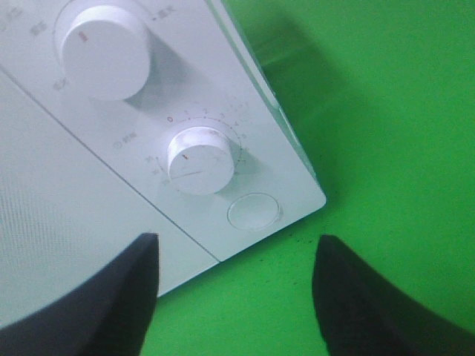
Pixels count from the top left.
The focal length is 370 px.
**Question:** Say whether the arm needs to shift left or right to align with the round button near (254, 211).
(1) right
(2) left
**Answer:** 1

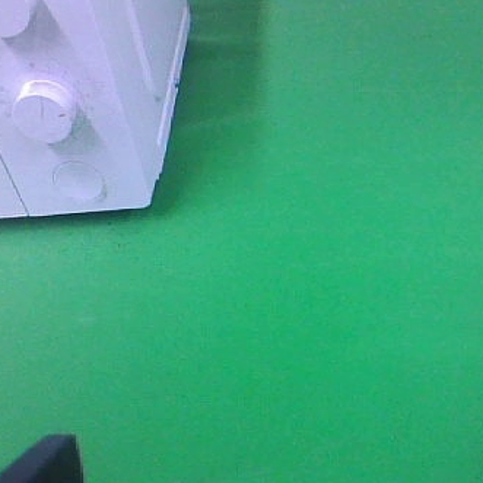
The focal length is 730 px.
**Question:** Say whether the arm needs to shift left or right to align with the round button near (76, 181).
(1) right
(2) left
**Answer:** 2

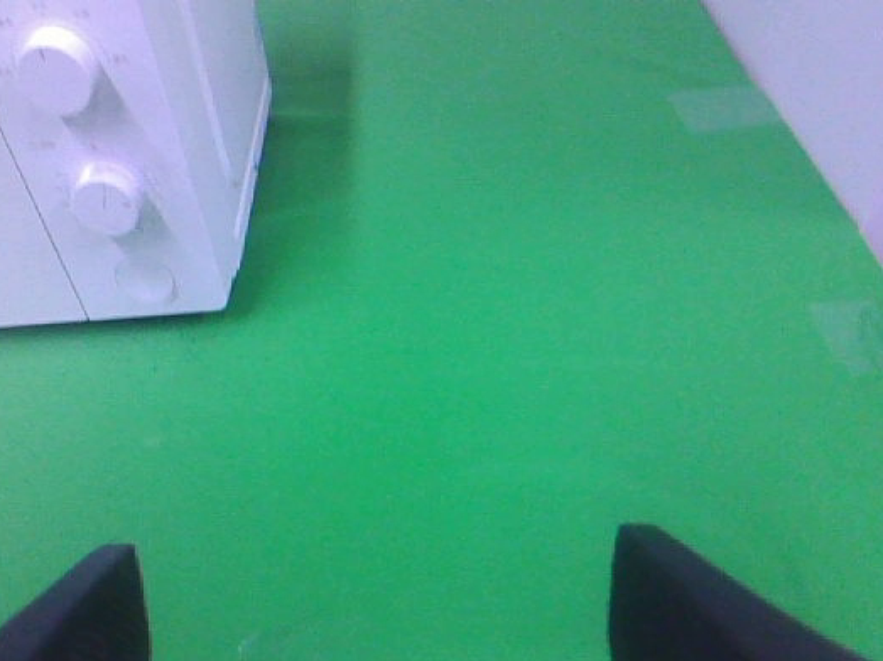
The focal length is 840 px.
**Question:** Say whether the arm needs to shift left or right to align with the white knob near (58, 63).
(1) left
(2) right
**Answer:** 1

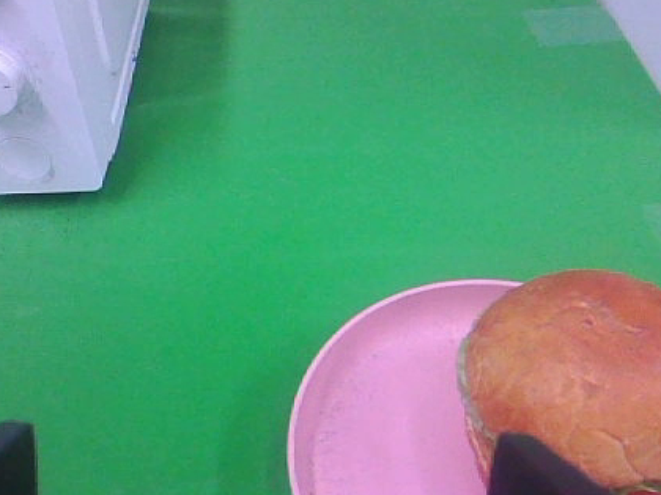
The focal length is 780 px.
**Question:** Say whether the arm needs to shift left or right to align with the pink plate near (389, 494).
(1) right
(2) left
**Answer:** 1

